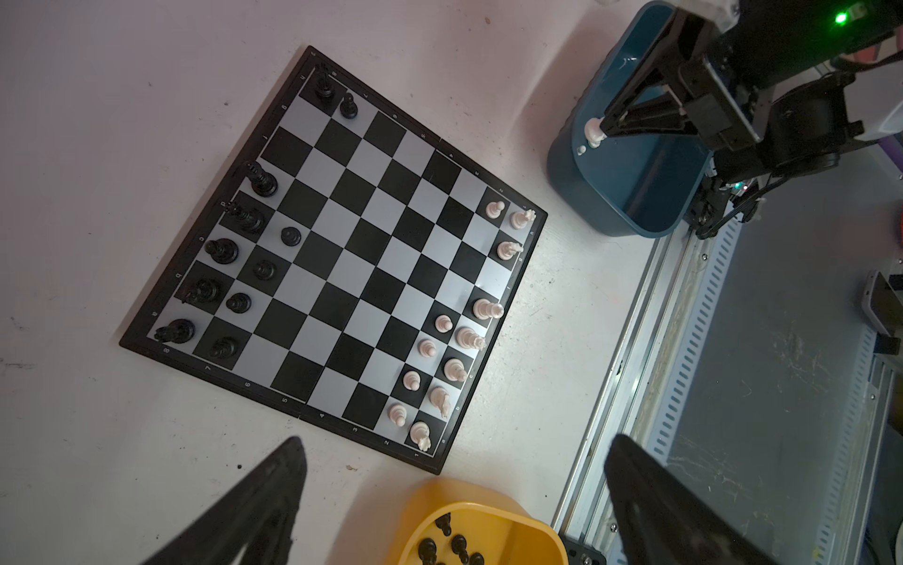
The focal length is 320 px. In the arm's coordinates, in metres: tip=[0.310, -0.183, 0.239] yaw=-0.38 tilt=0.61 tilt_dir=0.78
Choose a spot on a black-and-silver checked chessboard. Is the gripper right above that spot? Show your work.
Black-and-silver checked chessboard: at (384, 197)
Spot straight below the gripper: (388, 355)
Error right in the picture: about -0.008 m
Error up in the picture: about 0.140 m
Picture right, in the arm's axes = (cos(yaw), sin(yaw)) = (cos(-0.38), sin(-0.38)) = (0.929, -0.371)
Picture up, in the arm's axes = (-sin(yaw), cos(yaw)) = (0.371, 0.929)
Move = error right * picture right + error up * picture up = -0.008 * (0.929, -0.371) + 0.140 * (0.371, 0.929) = (0.045, 0.133) m
Target = tip + move = (0.310, -0.183) + (0.045, 0.133) = (0.355, -0.050) m
Length of the move = sqrt(0.045^2 + 0.133^2) = 0.140 m
Lined up (within 0.02 m)? 0.140 >= 0.02, so no
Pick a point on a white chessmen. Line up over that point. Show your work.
White chessmen: at (487, 310)
Spot straight below the gripper: (388, 355)
Error right in the picture: about 0.088 m
Error up in the picture: about 0.038 m
Picture right, in the arm's axes = (cos(yaw), sin(yaw)) = (cos(-0.38), sin(-0.38)) = (0.929, -0.371)
Picture up, in the arm's axes = (-sin(yaw), cos(yaw)) = (0.371, 0.929)
Move = error right * picture right + error up * picture up = 0.088 * (0.929, -0.371) + 0.038 * (0.371, 0.929) = (0.096, 0.003) m
Target = tip + move = (0.310, -0.183) + (0.096, 0.003) = (0.406, -0.180) m
Length of the move = sqrt(0.096^2 + 0.003^2) = 0.096 m
Lined up before the move (within 0.02 m)? 0.096 >= 0.02, so no
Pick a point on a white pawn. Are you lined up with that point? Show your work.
White pawn: at (494, 208)
Spot straight below the gripper: (388, 355)
Error right in the picture: about 0.104 m
Error up in the picture: about 0.136 m
Picture right, in the arm's axes = (cos(yaw), sin(yaw)) = (cos(-0.38), sin(-0.38)) = (0.929, -0.371)
Picture up, in the arm's axes = (-sin(yaw), cos(yaw)) = (0.371, 0.929)
Move = error right * picture right + error up * picture up = 0.104 * (0.929, -0.371) + 0.136 * (0.371, 0.929) = (0.147, 0.088) m
Target = tip + move = (0.310, -0.183) + (0.147, 0.088) = (0.457, -0.095) m
Length of the move = sqrt(0.147^2 + 0.088^2) = 0.171 m
Lined up (within 0.02 m)? 0.171 >= 0.02, so no
